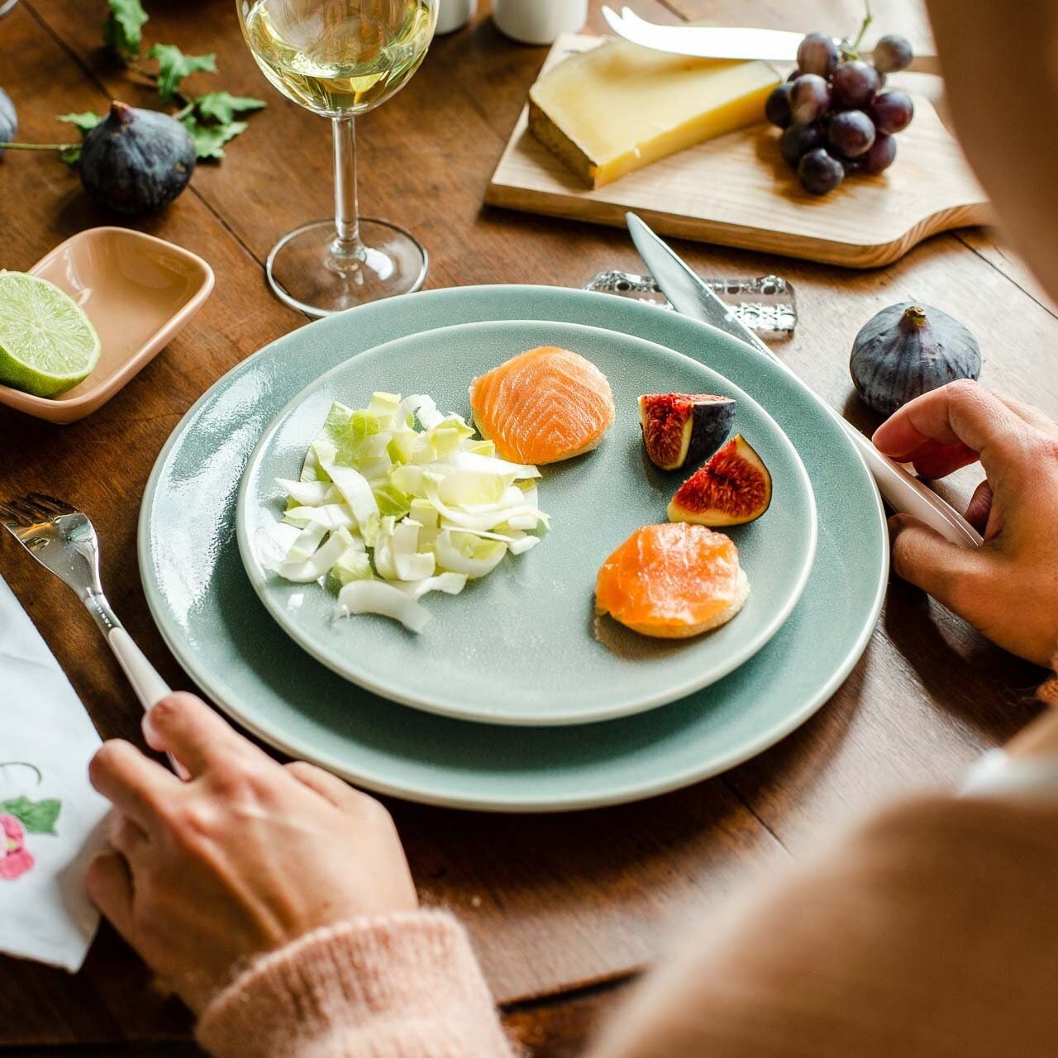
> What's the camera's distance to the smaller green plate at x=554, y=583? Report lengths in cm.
~61.2 centimeters
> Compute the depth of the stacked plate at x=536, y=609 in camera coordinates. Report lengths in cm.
~60.3 centimeters
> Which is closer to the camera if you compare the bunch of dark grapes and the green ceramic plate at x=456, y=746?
the green ceramic plate
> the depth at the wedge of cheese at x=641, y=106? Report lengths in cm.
~83.8 centimeters
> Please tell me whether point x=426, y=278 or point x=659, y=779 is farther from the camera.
point x=426, y=278
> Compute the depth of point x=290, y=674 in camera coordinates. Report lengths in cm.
~58.7 centimeters
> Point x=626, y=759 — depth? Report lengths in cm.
~56.8 centimeters
